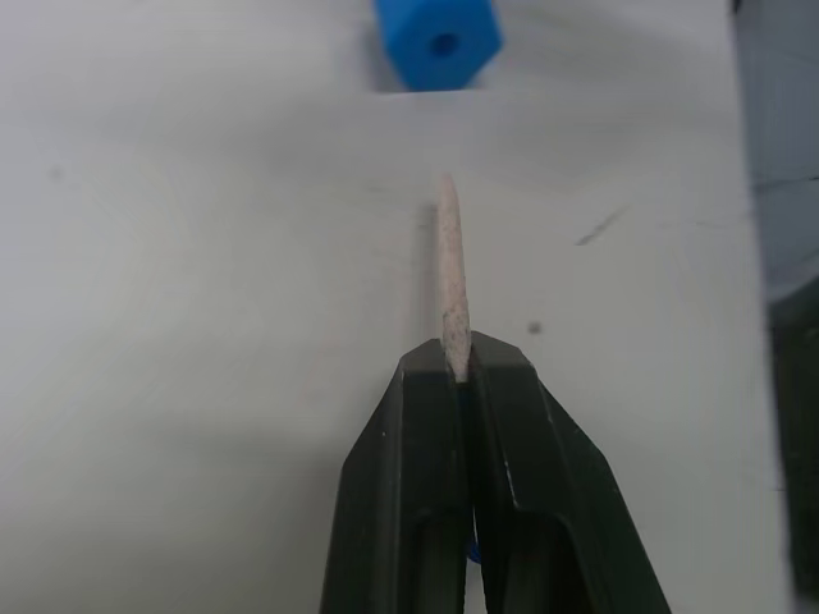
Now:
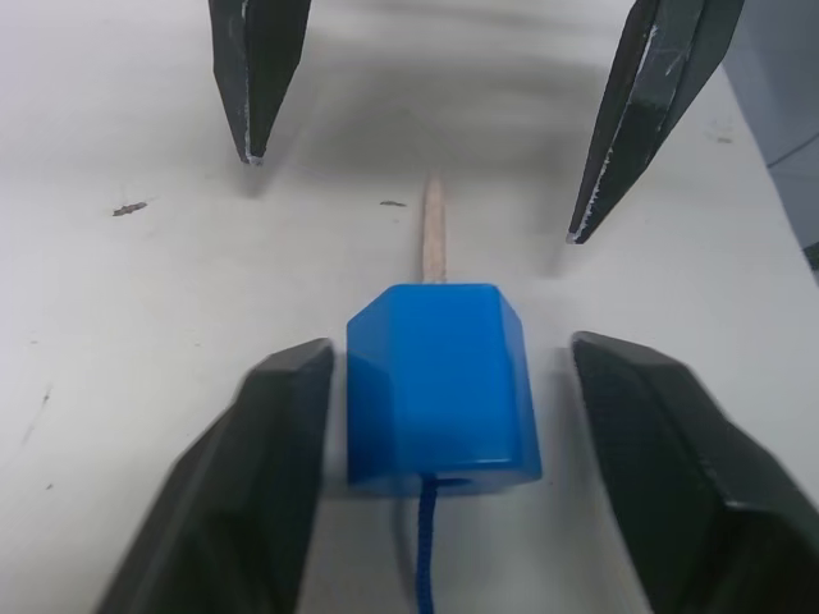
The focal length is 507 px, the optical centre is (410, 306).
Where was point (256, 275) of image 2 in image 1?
out of view
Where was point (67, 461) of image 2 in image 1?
[206, 26]
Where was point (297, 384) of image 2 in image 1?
on the gripper
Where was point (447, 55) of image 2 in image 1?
out of view
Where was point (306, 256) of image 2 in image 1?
out of view
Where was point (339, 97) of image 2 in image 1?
out of view
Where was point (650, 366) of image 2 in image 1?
on the gripper
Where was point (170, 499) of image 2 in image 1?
on the gripper
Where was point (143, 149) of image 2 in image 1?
out of view
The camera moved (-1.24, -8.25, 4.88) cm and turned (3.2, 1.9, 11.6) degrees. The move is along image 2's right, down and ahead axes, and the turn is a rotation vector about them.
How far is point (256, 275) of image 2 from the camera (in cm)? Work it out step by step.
Same point in image 1: out of view, so can't triangulate
Depth ~ 10.8 cm
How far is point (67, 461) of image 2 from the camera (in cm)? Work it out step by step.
Same point in image 1: (206, 26)
Lens distortion: small
Without the rotation = (206, 26) rotated by (-3.2, -1.9, -11.6) degrees = (143, 105)
Shift in y = 105 - 461 = -356 px
Pixels from centre = 105 - 306 = -201 px
Depth = (focal length * move down - pixels from centre * move ahead) / shift = (507 * (-8.25) - (-201) * 4.88) / (-356) = (-4182.75 - (-980.88)) / (-356) = -3201.87 / (-356) = 9.0 cm
